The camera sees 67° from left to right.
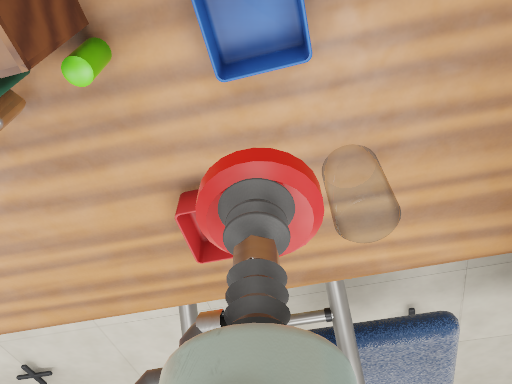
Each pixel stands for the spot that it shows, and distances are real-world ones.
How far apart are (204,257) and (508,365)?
247.6 cm

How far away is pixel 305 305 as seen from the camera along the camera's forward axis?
188.9 centimetres

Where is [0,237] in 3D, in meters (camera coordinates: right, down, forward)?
(-0.357, 0.064, 0.541)

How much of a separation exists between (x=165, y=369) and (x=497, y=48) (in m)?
0.442

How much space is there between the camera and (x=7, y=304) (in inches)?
24.93

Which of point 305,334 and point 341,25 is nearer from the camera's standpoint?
point 305,334

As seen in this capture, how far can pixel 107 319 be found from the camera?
1953mm

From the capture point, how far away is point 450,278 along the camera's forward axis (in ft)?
5.810

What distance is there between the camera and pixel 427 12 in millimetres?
365

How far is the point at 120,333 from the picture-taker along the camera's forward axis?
2028mm

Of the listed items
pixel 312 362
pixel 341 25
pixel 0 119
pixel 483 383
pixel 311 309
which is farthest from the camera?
pixel 483 383

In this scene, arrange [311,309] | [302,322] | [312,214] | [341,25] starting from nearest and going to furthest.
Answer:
[312,214] → [341,25] → [302,322] → [311,309]

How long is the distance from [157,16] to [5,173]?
11.01 inches

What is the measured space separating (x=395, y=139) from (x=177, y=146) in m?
0.253

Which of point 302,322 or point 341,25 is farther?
point 302,322

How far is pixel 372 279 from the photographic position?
5.817 feet

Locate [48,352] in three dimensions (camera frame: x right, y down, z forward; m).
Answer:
(-1.143, 0.884, 2.136)

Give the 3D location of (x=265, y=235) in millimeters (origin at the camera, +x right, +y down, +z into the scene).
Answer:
(3, 12, 110)

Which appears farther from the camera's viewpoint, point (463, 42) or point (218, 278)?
point (218, 278)

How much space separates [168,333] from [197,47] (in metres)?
1.910

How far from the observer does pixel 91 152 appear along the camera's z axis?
0.458m

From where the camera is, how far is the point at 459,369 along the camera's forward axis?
2.263 meters

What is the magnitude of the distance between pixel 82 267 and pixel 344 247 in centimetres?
38.8
